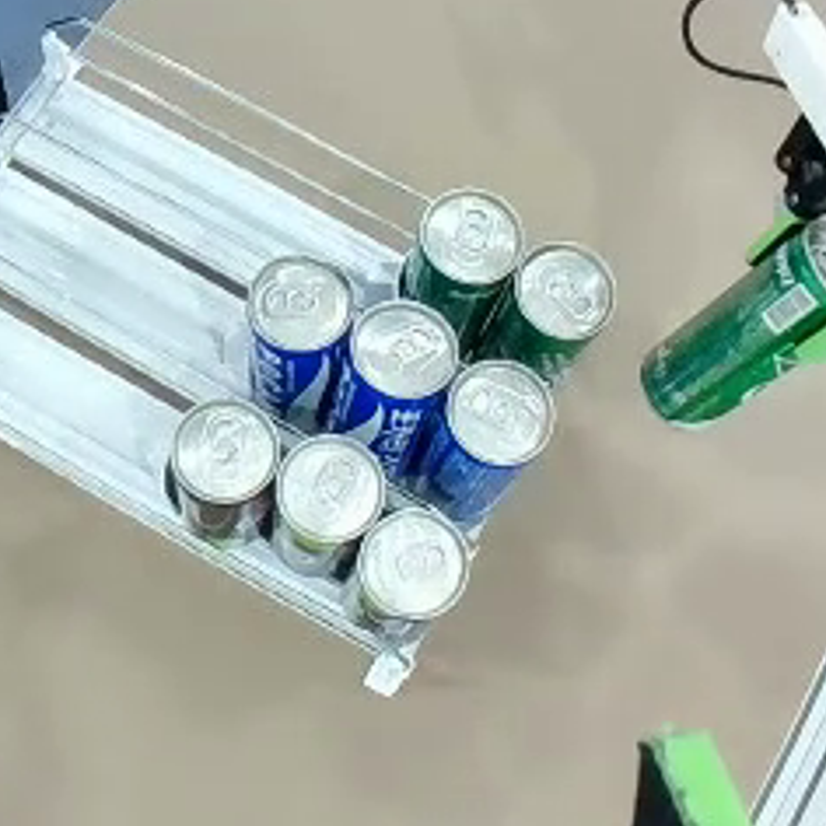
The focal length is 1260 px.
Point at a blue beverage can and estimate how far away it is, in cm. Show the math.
Position in the image: (302, 295)
Opposite edges: (253, 343), (344, 343)
Size in the image = 344 - 253 = 91 px
Real size ~ 4.4 cm
Distance from the camera = focal length * real size / size in the image = 1260 * 4.4 / 91 = 60.9 cm
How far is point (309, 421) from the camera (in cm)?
65.1
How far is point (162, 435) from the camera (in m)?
0.70
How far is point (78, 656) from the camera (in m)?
0.67
